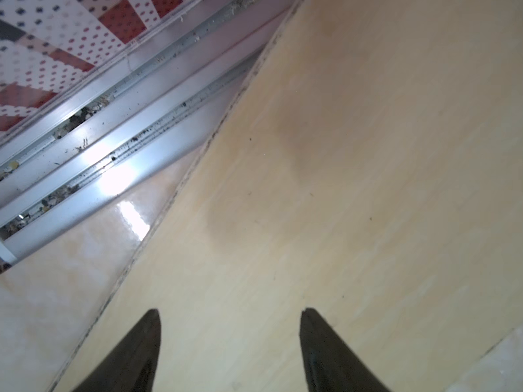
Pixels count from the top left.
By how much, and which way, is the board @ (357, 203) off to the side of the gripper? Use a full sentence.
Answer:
The left/right displacement of the board @ (357, 203) relative to the tool tip is 0.087 m right.
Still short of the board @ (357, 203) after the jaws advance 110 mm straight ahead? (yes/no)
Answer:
No
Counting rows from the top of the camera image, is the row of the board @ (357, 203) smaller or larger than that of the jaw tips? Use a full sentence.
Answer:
The row number is smaller for the board @ (357, 203).
